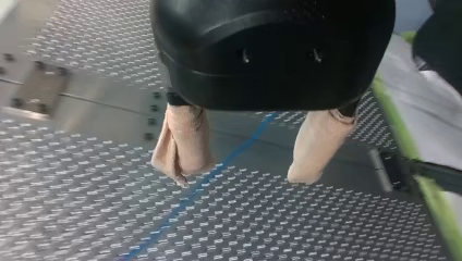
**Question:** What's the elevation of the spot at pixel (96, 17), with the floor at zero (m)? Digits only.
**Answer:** 0.000

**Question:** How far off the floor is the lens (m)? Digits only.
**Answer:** 0.374

